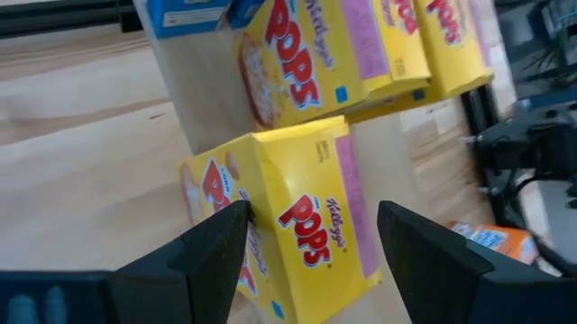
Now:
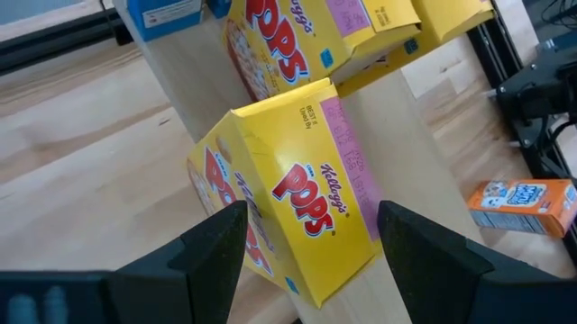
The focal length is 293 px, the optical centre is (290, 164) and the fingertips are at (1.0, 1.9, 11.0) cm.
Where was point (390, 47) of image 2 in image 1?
[400, 93]
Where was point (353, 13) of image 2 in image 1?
[376, 60]
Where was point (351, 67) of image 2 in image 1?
[361, 105]
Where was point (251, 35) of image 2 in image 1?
[267, 54]
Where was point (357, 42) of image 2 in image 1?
[375, 87]
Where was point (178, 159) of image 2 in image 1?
[164, 156]
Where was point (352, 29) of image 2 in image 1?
[373, 74]
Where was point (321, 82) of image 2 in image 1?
[337, 119]
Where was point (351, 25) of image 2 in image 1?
[371, 70]
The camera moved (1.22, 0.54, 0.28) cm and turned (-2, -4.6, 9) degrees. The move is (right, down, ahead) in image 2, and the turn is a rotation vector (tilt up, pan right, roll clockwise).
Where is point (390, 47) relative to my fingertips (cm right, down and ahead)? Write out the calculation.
Match in image 1: (400, 93)
Lens distortion: small
Without the rotation = (400, 93) rotated by (2, 4.6, -9) degrees = (415, 61)
Shift in x = 415 − 390 = 25 px
Pixels from centre = 415 − 290 = 125 px
Depth = (focal length × move right − pixels from centre × move ahead) / shift = (293 × 1.22 − 125 × 0.28) / 25 = (357.46 − 35) / 25 = 322.46 / 25 = 12.9 cm
Right of the camera = (x − centre x) × depth / focal length = (390 − 290) × 12.9 / 293 = 4.4 cm
Down from the camera = (y − centre y) × depth / focal length = (47 − 164) × 12.9 / 293 = -5.2 cm
Offset = (right, down, depth) − fingertips = (4.4, -5.2, 12.9) − (1.0, 1.9, 11.0) = (3.4, -7.1, 1.9) cm
Between the fingers? no
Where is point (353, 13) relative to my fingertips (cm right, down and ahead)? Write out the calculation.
Match in image 1: (376, 60)
Lens distortion: small
Without the rotation = (376, 60) rotated by (2, 4.6, -9) degrees = (384, 31)
Shift in x = 384 − 353 = 31 px
Pixels from centre = 384 − 290 = 94 px
Depth = (focal length × move right − pixels from centre × move ahead) / shift = (293 × 1.22 − 94 × 0.28) / 31 = (357.46 − 26.32) / 31 = 331.14 / 31 = 10.7 cm
Right of the camera = (x − centre x) × depth / focal length = (353 − 290) × 10.7 / 293 = 2.3 cm
Down from the camera = (y − centre y) × depth / focal length = (13 − 164) × 10.7 / 293 = -5.5 cm
Offset = (right, down, depth) − fingertips = (2.3, -5.5, 10.7) − (1.0, 1.9, 11.0) = (1.3, -7.4, -0.3) cm
Between the fingers? no
